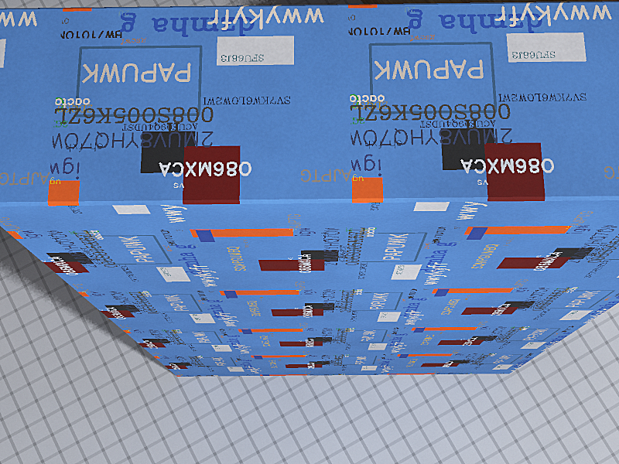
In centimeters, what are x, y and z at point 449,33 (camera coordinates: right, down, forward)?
(3.4, -4.8, 22.0)

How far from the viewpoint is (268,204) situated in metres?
0.210

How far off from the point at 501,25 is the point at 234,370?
0.986 ft

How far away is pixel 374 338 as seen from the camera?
1.271 feet

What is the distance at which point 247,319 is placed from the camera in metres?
0.345

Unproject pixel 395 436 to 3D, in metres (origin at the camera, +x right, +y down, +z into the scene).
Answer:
(0.047, 0.112, 0.494)

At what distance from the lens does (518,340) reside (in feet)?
1.298

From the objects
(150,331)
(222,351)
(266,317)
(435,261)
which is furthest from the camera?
(222,351)

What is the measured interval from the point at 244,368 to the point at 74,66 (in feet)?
0.920

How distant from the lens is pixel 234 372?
1.604 ft

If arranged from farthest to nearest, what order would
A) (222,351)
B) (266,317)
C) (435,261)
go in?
(222,351) → (266,317) → (435,261)

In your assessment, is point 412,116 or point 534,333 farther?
point 534,333

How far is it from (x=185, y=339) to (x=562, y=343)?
0.755 ft

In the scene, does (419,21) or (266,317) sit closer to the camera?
(419,21)

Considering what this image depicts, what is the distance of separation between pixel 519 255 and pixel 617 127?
0.055 metres

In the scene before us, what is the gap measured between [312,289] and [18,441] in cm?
27.4

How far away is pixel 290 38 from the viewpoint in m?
0.220

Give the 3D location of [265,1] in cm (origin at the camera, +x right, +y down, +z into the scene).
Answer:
(-2.8, -14.6, 57.1)

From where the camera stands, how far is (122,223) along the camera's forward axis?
22.3cm

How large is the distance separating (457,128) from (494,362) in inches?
10.58

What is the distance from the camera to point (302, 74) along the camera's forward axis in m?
0.217

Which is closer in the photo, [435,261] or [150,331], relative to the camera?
[435,261]

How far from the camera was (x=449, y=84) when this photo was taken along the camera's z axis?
0.709 feet
